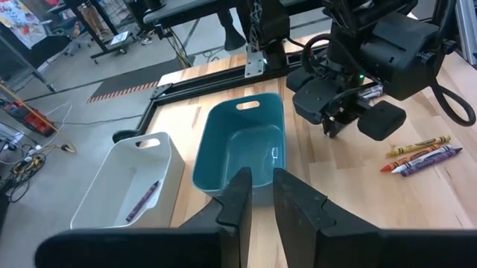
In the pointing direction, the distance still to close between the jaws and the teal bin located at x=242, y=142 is 36.3 centimeters.
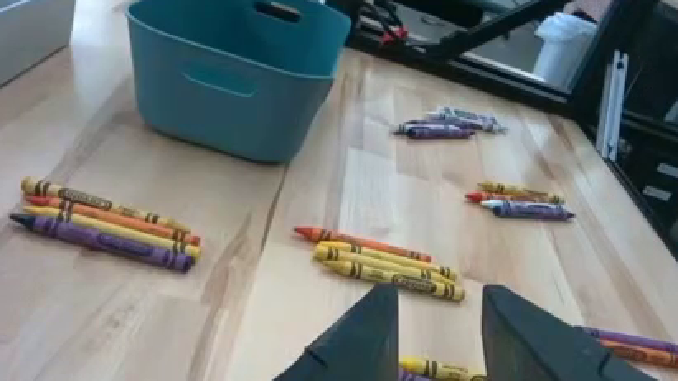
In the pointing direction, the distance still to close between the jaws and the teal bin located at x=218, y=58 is 25.4 centimeters.
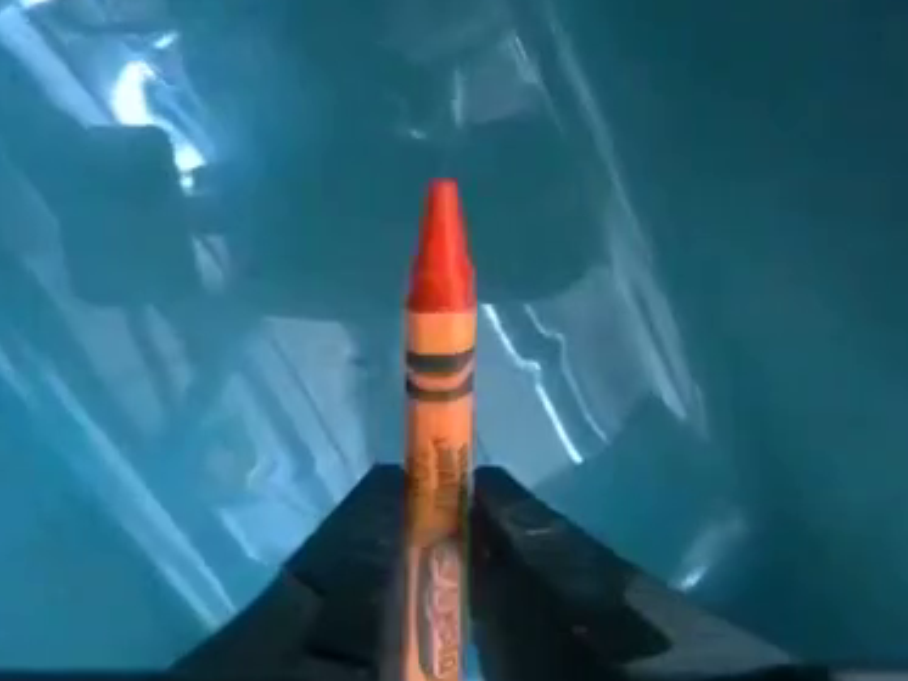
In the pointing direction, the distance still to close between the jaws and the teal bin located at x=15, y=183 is 4.0 centimeters.
